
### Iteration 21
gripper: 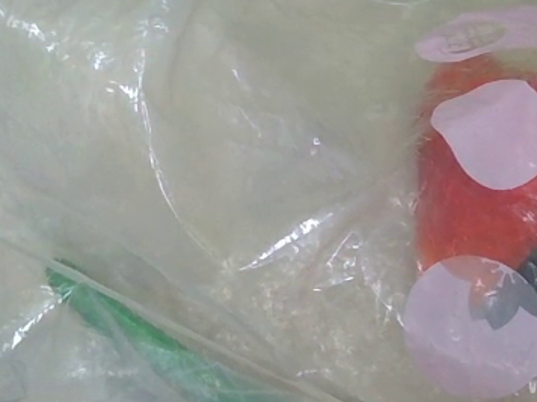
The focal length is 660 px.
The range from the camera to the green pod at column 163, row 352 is 0.212 m.
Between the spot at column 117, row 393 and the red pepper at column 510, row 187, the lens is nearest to the red pepper at column 510, row 187.

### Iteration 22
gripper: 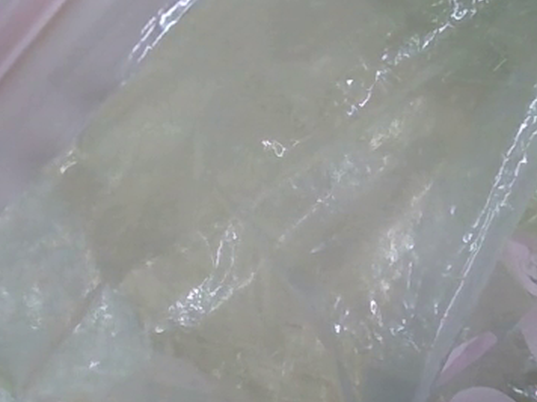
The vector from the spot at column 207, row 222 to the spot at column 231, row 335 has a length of 0.035 m.

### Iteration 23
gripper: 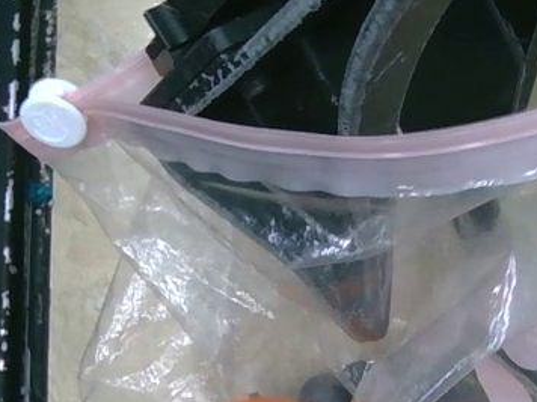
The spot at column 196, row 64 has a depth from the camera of 0.145 m.
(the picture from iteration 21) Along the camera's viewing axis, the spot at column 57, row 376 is 0.223 m out.
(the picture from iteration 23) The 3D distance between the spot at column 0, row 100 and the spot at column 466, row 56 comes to 0.220 m.
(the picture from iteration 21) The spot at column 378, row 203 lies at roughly 0.196 m from the camera.
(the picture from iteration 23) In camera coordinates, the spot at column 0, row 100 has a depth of 0.318 m.
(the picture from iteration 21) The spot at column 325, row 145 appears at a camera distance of 0.214 m.
